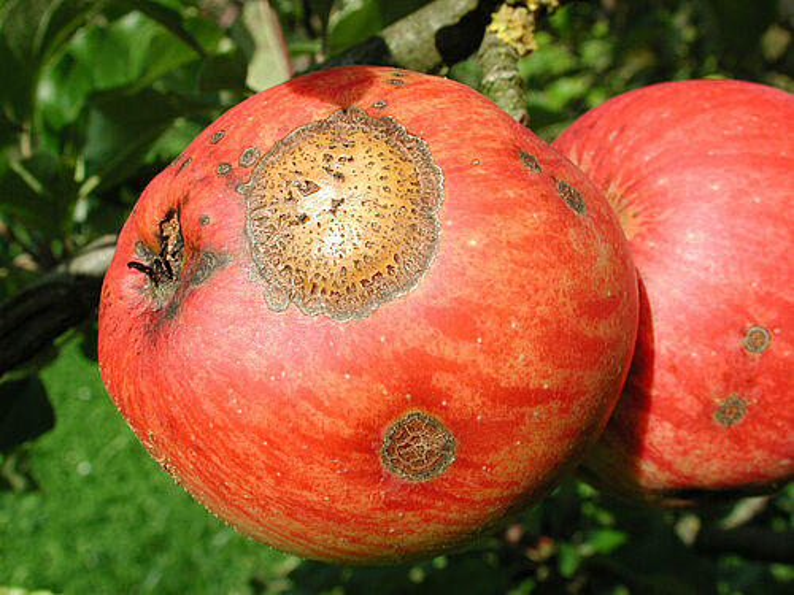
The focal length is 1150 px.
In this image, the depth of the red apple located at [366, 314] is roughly 15.2 cm.
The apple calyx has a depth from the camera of 17.3 cm.
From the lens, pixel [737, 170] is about 18.7 cm away.
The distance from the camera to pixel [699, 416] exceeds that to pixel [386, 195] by 3.2 cm.
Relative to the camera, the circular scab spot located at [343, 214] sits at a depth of 15.5 cm.
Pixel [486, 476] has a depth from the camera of 16.1 cm.
